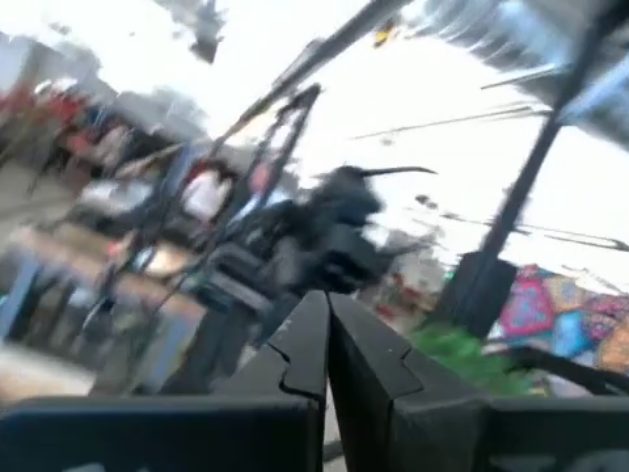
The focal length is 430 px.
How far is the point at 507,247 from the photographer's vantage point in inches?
31.35

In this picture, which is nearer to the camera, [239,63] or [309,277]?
[309,277]

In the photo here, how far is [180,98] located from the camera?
4.374 metres

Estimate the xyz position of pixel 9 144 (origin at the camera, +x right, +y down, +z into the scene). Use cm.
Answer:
(-294.9, -88.2, 394.3)

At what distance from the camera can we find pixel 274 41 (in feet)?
14.757

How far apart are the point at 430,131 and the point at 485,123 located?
20.11 inches

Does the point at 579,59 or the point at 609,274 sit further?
the point at 609,274

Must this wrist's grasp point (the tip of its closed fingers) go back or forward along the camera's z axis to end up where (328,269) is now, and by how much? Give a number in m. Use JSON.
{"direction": "forward", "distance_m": 0.249}

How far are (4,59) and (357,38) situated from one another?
3.332 metres

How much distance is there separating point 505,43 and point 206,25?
296.9 cm

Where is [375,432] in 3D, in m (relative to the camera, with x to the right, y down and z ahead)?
(0.010, 0.031, 0.067)

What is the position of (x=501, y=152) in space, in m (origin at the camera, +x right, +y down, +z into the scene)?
(1.793, -0.801, 4.161)

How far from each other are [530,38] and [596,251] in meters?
1.646

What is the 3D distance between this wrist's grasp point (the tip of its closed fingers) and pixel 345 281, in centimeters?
25.3

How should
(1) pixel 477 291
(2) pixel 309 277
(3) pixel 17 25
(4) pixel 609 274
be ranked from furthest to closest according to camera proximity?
1. (3) pixel 17 25
2. (4) pixel 609 274
3. (1) pixel 477 291
4. (2) pixel 309 277

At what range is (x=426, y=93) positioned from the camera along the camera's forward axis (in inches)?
161.19

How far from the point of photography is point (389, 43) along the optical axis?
3872 mm

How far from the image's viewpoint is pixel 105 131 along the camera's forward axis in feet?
13.771

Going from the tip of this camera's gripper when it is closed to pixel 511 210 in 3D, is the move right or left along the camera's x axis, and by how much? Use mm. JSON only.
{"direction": "right", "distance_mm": 359}

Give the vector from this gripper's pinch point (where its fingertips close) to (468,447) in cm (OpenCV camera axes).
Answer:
(0.9, 0.0, -7.0)

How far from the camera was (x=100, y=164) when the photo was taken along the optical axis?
4.231 metres

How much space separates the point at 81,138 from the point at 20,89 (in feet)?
2.228

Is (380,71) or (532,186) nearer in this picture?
(532,186)

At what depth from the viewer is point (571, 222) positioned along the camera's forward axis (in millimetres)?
3337

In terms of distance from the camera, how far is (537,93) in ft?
9.690

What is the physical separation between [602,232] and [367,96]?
2.365 metres

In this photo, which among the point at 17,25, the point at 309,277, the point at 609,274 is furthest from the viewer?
the point at 17,25
